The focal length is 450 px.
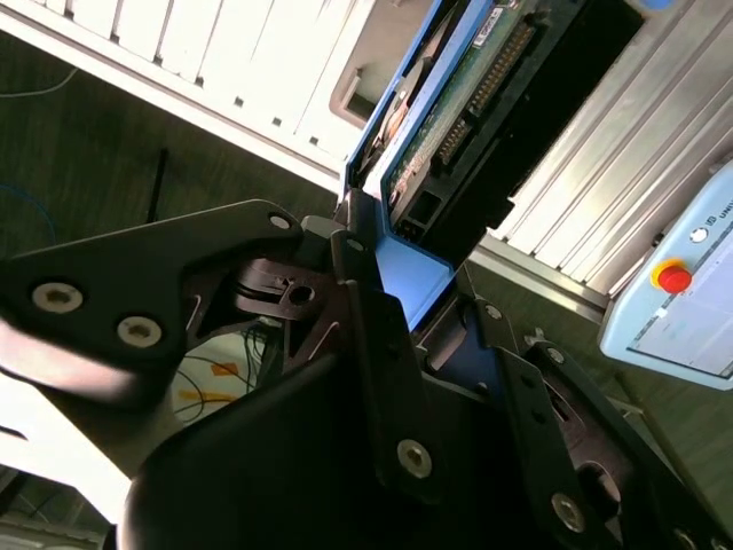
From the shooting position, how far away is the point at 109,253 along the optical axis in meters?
0.077

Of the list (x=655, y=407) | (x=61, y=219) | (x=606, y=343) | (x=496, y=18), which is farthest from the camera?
(x=655, y=407)

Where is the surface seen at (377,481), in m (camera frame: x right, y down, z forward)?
(0.002, 0.031, 0.066)

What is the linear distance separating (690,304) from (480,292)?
3.334 ft

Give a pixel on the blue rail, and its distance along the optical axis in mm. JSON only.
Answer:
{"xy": [407, 276], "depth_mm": 133}

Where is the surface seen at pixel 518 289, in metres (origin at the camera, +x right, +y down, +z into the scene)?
(0.512, 0.057, 1.515)

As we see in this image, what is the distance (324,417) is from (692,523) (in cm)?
7.4

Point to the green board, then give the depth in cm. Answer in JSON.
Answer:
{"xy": [458, 103], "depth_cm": 12.4}

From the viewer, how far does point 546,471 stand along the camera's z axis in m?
0.077

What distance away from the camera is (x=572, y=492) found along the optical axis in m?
0.075

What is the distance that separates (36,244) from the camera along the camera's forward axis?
1477 mm

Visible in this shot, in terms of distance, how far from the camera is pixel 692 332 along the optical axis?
20.95 inches

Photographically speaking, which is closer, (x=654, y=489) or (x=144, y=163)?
(x=654, y=489)

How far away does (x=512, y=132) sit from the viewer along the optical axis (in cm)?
11.5

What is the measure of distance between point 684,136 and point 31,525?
1.211m

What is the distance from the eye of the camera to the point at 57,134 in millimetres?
1280

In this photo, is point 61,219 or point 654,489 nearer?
point 654,489

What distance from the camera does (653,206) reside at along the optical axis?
0.490 metres

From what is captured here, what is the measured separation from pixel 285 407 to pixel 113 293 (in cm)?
3.2
